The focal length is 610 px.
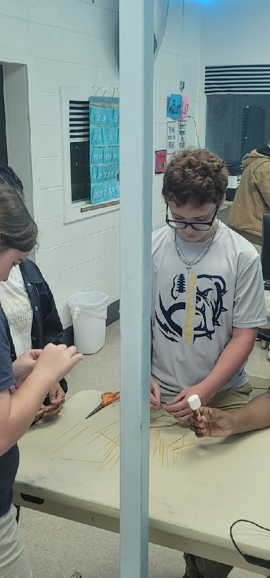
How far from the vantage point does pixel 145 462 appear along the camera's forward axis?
43.6 inches

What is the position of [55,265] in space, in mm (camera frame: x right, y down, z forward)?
(-528, -156, 4088)

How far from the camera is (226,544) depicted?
3.81ft

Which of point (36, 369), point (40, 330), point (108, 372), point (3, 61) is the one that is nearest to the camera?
point (36, 369)

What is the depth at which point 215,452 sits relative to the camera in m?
1.48

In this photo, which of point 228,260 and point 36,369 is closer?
point 36,369

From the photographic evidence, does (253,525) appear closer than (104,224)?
Yes

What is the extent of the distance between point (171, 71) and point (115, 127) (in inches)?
50.7

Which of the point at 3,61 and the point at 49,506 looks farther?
the point at 3,61

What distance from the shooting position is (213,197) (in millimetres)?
1669

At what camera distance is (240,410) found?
1.58 metres

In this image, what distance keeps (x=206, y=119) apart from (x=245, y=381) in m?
4.89

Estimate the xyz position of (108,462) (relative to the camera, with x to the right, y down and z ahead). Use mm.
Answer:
(-63, 413, 1441)

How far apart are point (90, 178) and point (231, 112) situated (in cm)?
248

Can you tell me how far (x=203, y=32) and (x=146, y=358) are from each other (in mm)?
5657

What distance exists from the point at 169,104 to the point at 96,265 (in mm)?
1858

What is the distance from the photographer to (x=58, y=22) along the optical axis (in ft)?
12.4

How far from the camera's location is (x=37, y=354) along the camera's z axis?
1627 millimetres

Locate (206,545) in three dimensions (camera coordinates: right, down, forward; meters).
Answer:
(0.14, 0.51, 1.21)

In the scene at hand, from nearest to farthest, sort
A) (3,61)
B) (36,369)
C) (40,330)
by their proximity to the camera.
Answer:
1. (36,369)
2. (40,330)
3. (3,61)

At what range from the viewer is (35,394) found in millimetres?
1123

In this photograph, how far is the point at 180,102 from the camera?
565 cm

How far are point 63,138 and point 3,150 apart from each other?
1.54ft
